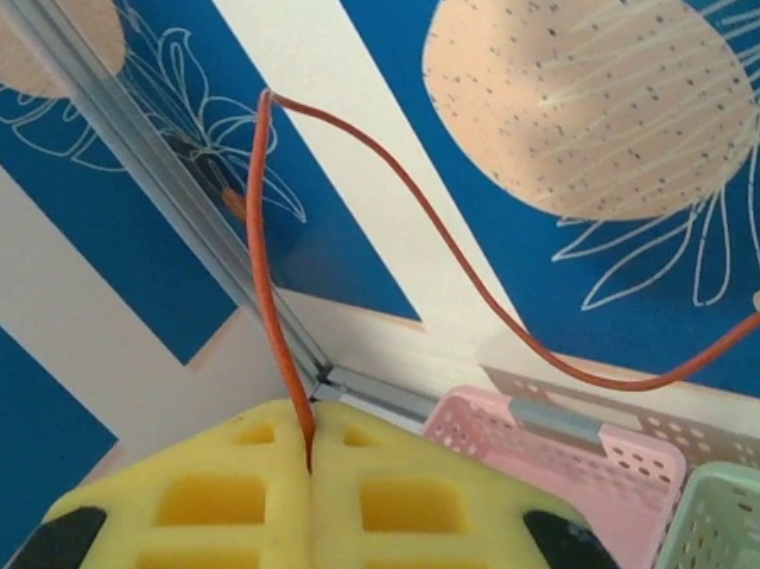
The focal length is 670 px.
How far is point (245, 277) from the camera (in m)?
0.815
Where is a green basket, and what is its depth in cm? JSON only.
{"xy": [755, 536], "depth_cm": 43.4}
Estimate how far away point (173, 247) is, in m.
0.782
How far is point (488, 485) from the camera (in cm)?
6.9
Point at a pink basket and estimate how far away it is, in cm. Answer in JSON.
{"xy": [624, 476], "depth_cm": 49.7}
